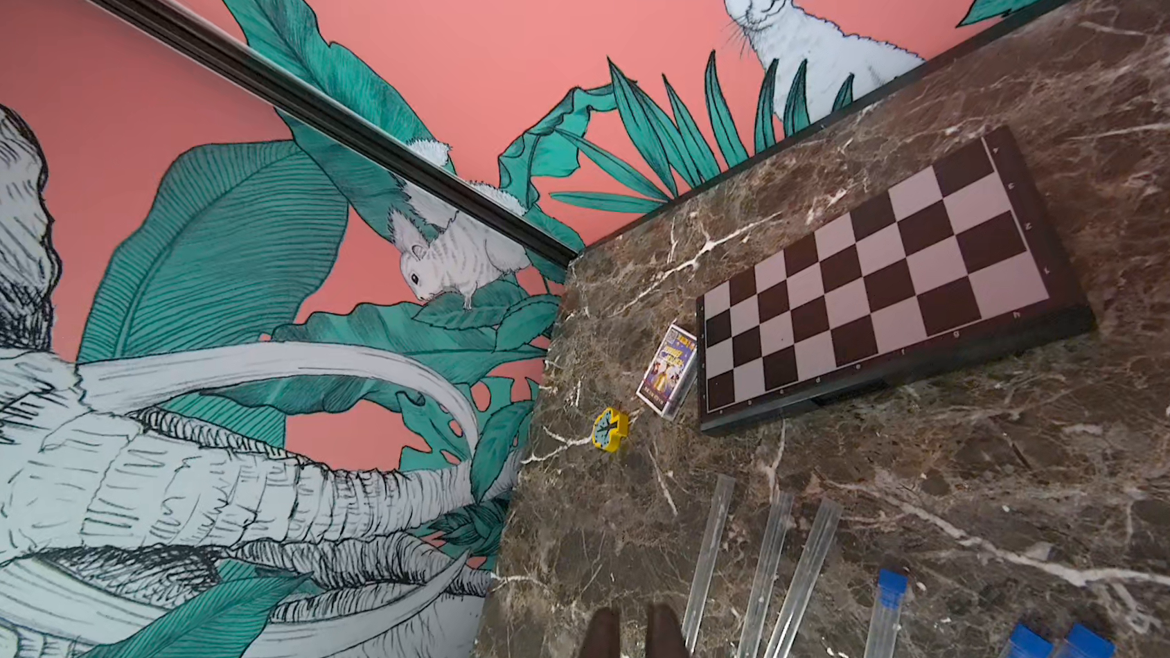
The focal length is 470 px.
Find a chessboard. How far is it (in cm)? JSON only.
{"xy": [929, 284], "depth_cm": 32.4}
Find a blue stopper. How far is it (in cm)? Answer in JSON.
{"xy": [1091, 650], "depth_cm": 22.5}
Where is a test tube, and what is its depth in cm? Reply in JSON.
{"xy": [893, 584], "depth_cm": 29.7}
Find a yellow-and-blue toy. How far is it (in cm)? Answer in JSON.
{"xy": [611, 422], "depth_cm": 58.0}
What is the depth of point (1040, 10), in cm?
36.0
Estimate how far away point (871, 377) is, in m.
0.336
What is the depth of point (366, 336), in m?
0.682
